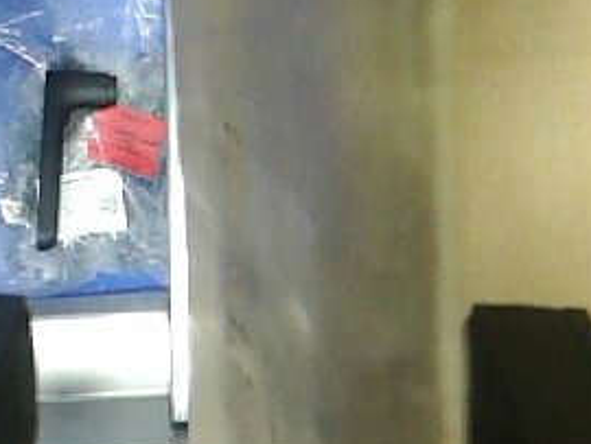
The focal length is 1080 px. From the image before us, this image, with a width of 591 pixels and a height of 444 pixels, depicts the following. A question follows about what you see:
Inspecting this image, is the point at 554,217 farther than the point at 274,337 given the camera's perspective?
Yes

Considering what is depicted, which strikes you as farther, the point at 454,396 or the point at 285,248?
the point at 285,248

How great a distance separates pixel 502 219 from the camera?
0.333 meters

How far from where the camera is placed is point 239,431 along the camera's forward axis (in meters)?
0.144

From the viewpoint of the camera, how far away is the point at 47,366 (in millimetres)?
478

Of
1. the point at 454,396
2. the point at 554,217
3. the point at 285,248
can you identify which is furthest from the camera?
the point at 554,217

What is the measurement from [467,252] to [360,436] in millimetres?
246

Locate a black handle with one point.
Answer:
(53, 138)

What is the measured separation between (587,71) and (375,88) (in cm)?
26.7

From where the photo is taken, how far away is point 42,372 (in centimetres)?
47.5

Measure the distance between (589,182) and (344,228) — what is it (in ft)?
0.863

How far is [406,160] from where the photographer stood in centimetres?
7.7

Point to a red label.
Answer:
(128, 136)

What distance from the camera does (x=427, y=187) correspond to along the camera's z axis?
7.7 centimetres

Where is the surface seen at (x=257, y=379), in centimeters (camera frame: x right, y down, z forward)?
(-0.5, 1.8, 12.8)

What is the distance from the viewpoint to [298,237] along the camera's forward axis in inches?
3.98

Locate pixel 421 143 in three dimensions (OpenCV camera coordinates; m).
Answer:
(0.009, -0.006, 0.076)

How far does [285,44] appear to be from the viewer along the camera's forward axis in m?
0.099
